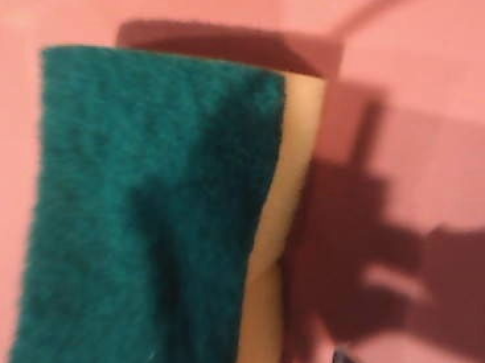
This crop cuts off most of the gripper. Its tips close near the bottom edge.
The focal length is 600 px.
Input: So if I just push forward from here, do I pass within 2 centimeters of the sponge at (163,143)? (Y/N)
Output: Y
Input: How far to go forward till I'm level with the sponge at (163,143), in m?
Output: 0.060 meters
